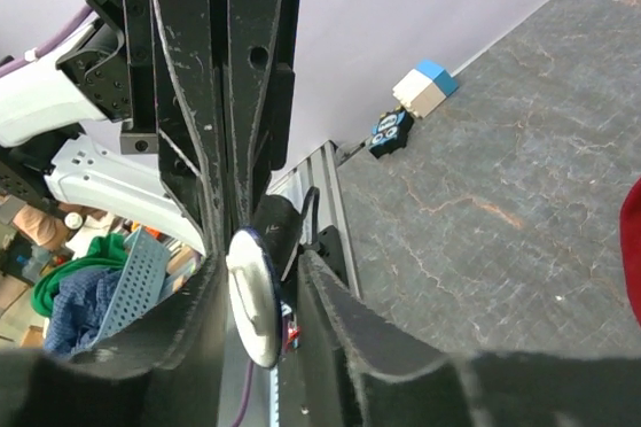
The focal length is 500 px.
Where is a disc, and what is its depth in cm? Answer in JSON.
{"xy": [253, 290], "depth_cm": 14.2}
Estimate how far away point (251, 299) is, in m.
0.143
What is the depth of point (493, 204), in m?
0.460
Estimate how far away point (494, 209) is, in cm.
45.4
